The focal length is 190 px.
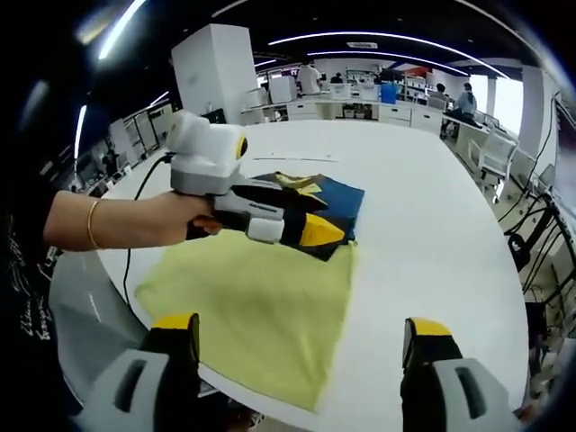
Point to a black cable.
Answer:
[127, 270]

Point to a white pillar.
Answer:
(216, 64)

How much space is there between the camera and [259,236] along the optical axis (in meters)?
0.152

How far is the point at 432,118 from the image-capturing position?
152.7 cm

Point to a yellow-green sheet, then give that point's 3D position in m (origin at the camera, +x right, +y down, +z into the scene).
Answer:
(256,301), at (-0.054, 0.095, 0.234)

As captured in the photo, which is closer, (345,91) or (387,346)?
(387,346)

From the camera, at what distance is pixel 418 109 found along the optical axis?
155.5 centimetres

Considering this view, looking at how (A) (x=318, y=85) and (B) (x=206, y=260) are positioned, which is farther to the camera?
(A) (x=318, y=85)

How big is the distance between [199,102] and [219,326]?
10.888ft

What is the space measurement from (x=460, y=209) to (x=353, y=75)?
698.8 cm

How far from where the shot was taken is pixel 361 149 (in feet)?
1.888

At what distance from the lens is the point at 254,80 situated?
99.21 inches

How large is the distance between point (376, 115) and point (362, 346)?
16.218ft

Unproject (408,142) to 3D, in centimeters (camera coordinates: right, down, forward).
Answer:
(44.9, -35.7, 61.9)

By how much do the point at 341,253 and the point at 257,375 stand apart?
0.203 metres

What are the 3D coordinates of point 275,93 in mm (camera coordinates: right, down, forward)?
(-294, -1814, 2015)

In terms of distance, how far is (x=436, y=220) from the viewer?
298 mm

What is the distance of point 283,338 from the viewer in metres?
0.194

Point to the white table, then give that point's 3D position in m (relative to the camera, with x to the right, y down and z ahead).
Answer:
[432, 225], at (0.251, -0.009, 0.290)

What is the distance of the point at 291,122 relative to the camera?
1.014 meters

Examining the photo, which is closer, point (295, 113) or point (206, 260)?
point (206, 260)
